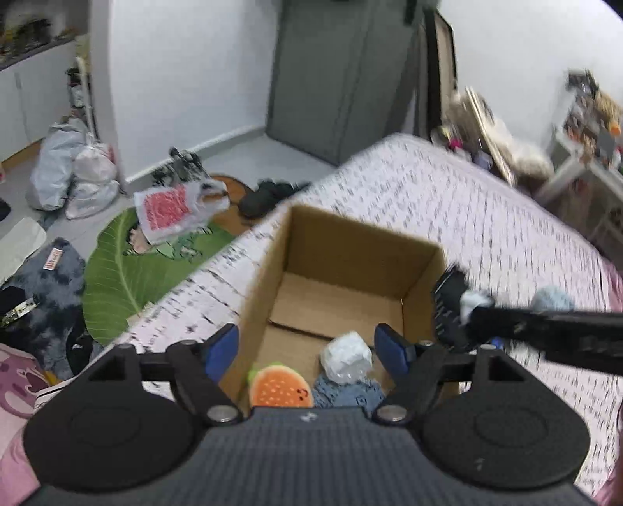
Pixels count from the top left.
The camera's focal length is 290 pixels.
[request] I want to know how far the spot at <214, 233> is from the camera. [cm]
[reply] Approximately 98.9 cm.
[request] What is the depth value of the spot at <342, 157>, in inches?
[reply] The depth is 57.6 in.
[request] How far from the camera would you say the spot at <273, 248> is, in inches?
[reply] Approximately 9.3 in.
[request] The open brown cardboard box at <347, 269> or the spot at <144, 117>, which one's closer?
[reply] Should be the open brown cardboard box at <347, 269>.
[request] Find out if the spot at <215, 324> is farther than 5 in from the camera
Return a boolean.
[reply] True
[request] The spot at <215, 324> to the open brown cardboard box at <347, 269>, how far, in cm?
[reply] Best guess: 14.6 cm.
